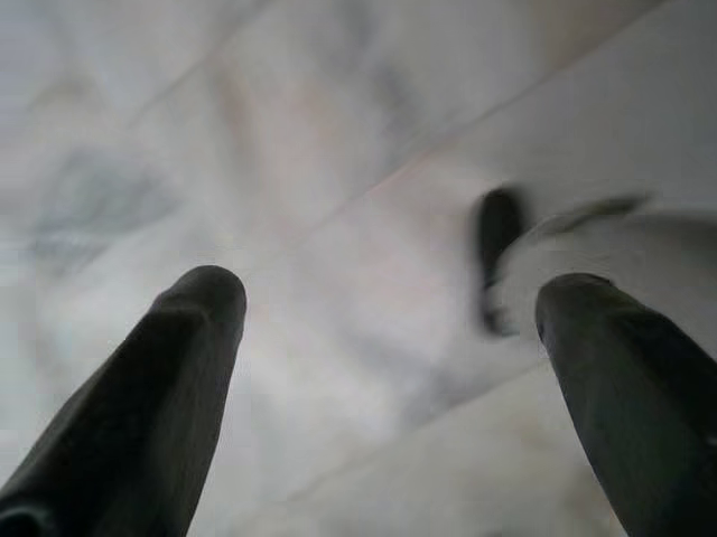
1. Any idea how far the spot at pixel (457, 255) is from the spot at pixel (393, 90)? Use centimetres. Tell me briefly.
Best guess: 24.8 cm.
2. Compute the depth of the spot at pixel (306, 229) in camera coordinates. Use centimetres. Tell me briefly.
Maybe 68.3 cm.
3. Hey, which is nearer the camera, the spot at pixel (26, 229) or the spot at pixel (393, 90)? Tell me briefly.
Looks like the spot at pixel (393, 90).
4. For this image, determine the depth of the spot at pixel (508, 365). Use centimetres. Tell me briefly.
64.1 cm from the camera.
5. Find the distance between the spot at pixel (508, 365) and the spot at pixel (368, 180). Use centimetres. Tell me briefly.
roughly 33.0 cm
6. From the camera, how far is the spot at pixel (354, 405)? Use centimetres. Tell me briefly.
Depth: 70.5 cm.
7. Is the spot at pixel (457, 255) at less than 40 cm from the camera? True or false?
False.
8. Along the viewing direction, how far away is the spot at pixel (368, 180)? Use centimetres. Tell me briefly.
It's about 65.4 cm away.
